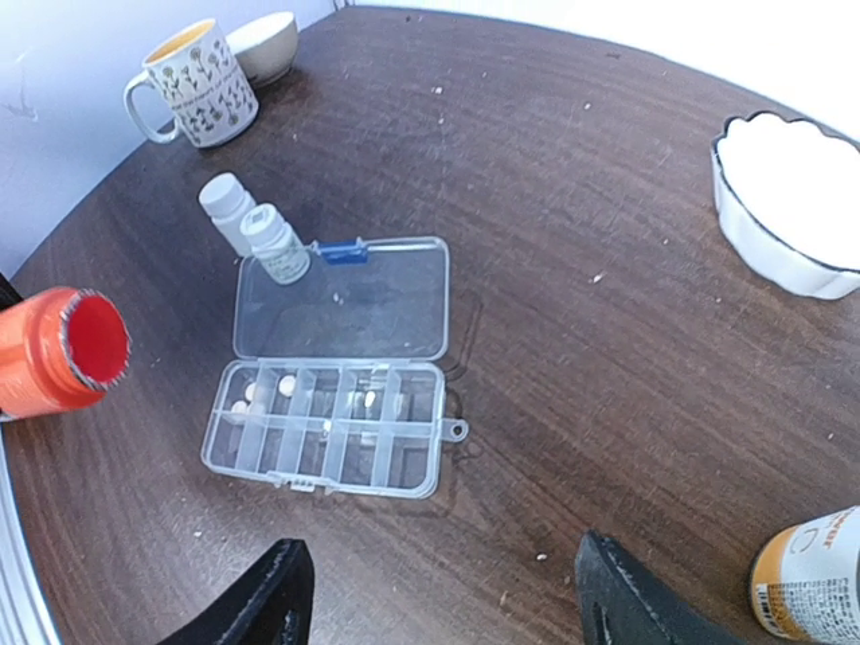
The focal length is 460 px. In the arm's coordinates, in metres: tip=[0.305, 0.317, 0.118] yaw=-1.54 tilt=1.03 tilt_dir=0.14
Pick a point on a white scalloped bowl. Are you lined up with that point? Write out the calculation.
White scalloped bowl: at (786, 178)
Spot straight below the gripper: (490, 578)
Gap right in the image ≈ 0.229 m
Gap up in the image ≈ 0.206 m
Image right, in the arm's axes = (cos(yaw), sin(yaw)) = (cos(-1.54), sin(-1.54)) = (0.031, -1.000)
Image up, in the arm's axes = (-sin(yaw), cos(yaw)) = (1.000, 0.031)
Move = gap right × image right + gap up × image up = 0.229 × (0.031, -1.000) + 0.206 × (1.000, 0.031) = (0.213, -0.223) m
Goal = tip + move = (0.305, 0.317) + (0.213, -0.223) = (0.518, 0.094) m
Length of the move = √(0.213² + (-0.223)²) = 0.308 m
Lined up (within 0.02 m)? 0.308 ≥ 0.02, so no
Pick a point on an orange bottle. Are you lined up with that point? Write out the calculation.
Orange bottle: at (63, 336)
Spot straight below the gripper: (490, 578)
Gap right in the image ≈ -0.140 m
Gap up in the image ≈ 0.063 m
Image right, in the arm's axes = (cos(yaw), sin(yaw)) = (cos(-1.54), sin(-1.54)) = (0.031, -1.000)
Image up, in the arm's axes = (-sin(yaw), cos(yaw)) = (1.000, 0.031)
Move = gap right × image right + gap up × image up = -0.140 × (0.031, -1.000) + 0.063 × (1.000, 0.031) = (0.059, 0.142) m
Goal = tip + move = (0.305, 0.317) + (0.059, 0.142) = (0.364, 0.459) m
Length of the move = √(0.059² + 0.142²) = 0.154 m
Lined up (within 0.02 m)? 0.154 ≥ 0.02, so no
